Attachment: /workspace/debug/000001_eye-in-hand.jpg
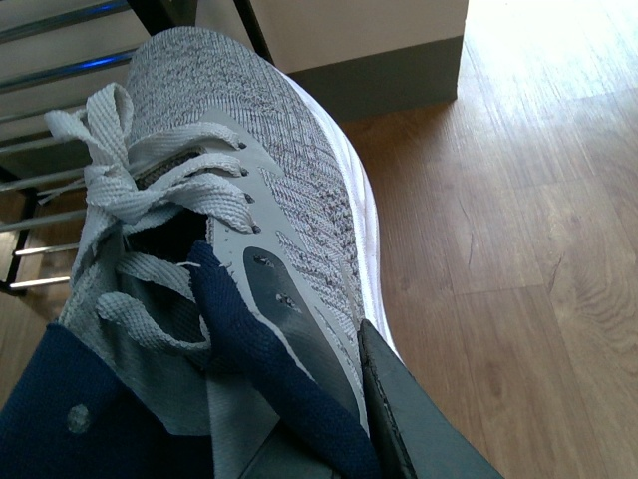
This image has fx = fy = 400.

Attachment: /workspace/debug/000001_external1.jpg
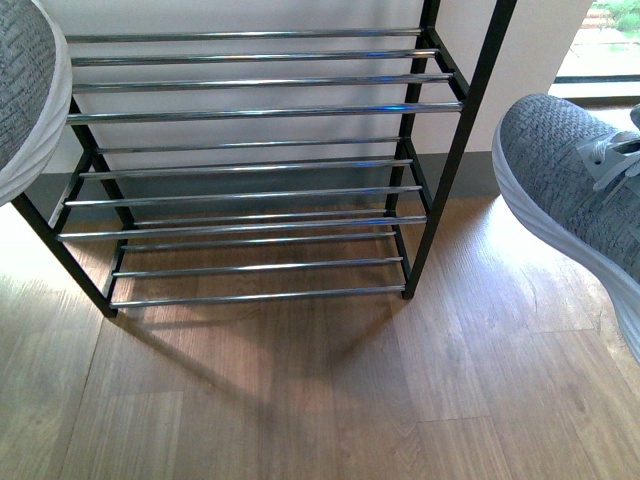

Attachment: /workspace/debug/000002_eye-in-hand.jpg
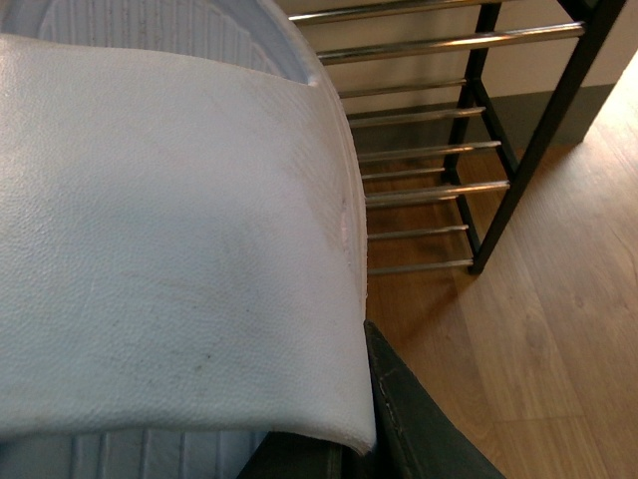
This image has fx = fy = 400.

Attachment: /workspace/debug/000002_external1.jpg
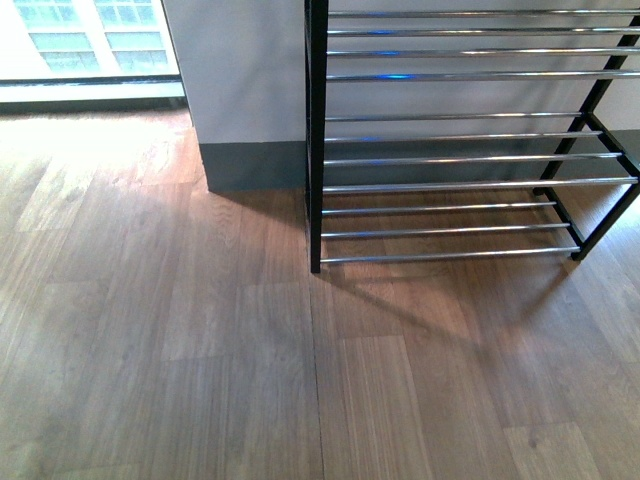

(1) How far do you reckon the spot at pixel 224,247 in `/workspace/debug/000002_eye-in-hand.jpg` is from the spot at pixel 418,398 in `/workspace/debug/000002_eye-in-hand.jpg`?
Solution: About 1.7 inches
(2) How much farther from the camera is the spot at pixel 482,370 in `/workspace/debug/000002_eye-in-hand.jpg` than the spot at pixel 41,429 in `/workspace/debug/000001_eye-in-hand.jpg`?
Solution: 17.8 inches
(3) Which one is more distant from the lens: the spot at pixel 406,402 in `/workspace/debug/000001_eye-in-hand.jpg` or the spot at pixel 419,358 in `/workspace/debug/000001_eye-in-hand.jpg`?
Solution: The spot at pixel 419,358 in `/workspace/debug/000001_eye-in-hand.jpg`
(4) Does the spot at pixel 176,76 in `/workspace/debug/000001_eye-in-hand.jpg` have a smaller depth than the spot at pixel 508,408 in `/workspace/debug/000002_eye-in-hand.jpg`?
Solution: Yes
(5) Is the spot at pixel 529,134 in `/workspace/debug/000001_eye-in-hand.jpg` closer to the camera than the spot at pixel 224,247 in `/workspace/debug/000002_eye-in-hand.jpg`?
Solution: No
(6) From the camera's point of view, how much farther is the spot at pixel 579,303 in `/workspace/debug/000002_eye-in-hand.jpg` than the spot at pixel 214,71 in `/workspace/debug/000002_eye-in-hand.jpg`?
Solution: About 19.1 inches
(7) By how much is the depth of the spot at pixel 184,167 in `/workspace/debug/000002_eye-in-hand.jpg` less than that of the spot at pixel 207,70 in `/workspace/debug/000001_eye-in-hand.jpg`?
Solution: 3.4 inches
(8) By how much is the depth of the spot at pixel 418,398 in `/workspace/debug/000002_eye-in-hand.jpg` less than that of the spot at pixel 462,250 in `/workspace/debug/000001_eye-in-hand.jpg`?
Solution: 19.4 inches
